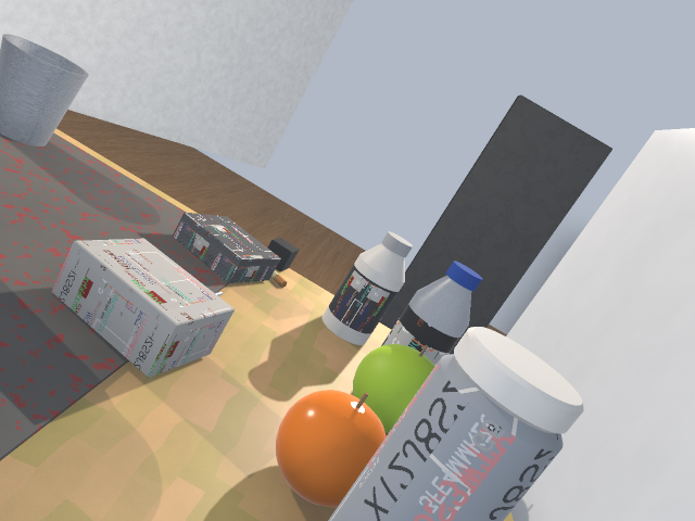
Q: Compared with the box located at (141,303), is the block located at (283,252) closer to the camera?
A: no
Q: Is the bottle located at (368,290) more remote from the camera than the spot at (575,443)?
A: yes
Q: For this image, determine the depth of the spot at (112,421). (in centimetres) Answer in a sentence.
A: The picture puts the spot at (112,421) at a depth of 28.8 cm.
